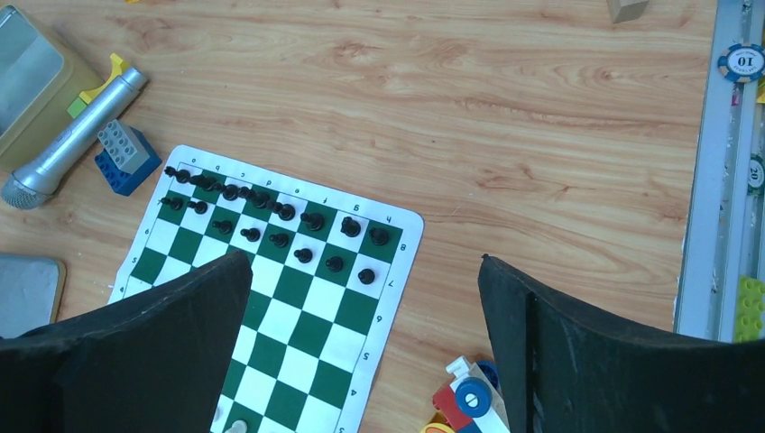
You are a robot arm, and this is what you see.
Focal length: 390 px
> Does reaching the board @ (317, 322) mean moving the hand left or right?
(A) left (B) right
A
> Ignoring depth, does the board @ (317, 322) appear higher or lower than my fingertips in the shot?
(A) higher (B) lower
B
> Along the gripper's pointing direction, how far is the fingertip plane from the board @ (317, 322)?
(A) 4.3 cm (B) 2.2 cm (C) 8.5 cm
C
